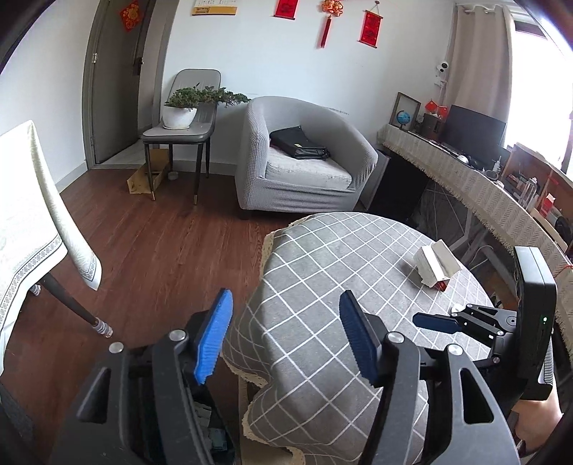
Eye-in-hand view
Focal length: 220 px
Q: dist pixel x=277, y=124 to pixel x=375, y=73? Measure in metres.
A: 0.870 metres.
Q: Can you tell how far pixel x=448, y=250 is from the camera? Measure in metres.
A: 0.306 metres.
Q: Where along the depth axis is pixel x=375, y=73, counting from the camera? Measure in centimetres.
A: 119.1 centimetres.
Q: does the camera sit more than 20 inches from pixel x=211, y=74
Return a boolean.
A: True
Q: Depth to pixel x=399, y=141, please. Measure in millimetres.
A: 1301 millimetres.
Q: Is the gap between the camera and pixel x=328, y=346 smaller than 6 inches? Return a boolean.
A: False
